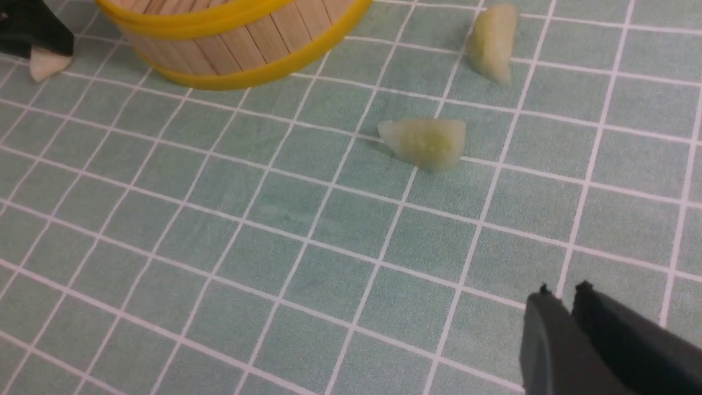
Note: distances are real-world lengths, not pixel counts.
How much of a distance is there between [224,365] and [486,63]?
24.5 centimetres

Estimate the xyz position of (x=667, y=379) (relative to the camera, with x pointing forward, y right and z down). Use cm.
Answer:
(7.8, 5.0, 2.8)

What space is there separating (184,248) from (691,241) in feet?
0.961

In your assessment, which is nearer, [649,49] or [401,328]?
[401,328]

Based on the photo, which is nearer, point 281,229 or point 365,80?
point 281,229

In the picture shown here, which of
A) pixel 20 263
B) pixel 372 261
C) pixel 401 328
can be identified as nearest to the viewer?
pixel 401 328

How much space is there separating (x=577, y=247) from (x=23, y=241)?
37.2 centimetres

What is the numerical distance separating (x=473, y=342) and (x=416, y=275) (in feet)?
0.155

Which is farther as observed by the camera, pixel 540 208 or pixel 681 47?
pixel 681 47

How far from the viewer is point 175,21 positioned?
0.339 m

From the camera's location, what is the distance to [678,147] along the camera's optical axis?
11.03 inches

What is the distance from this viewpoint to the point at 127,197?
36.6 centimetres

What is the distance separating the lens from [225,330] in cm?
29.9

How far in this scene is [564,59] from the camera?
327 mm

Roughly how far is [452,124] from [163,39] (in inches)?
8.13

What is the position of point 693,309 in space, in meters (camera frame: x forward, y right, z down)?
(0.240, 0.165, 0.054)

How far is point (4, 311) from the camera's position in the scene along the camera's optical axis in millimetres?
347

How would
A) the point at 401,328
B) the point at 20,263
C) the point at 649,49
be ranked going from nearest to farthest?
1. the point at 401,328
2. the point at 649,49
3. the point at 20,263

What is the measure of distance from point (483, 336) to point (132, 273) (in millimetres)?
225

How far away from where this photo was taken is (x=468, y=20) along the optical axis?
1.190 feet

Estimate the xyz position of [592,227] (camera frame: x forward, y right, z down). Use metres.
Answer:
(0.271, 0.130, 0.016)

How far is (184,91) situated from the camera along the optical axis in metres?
0.402

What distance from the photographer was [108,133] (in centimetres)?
40.2
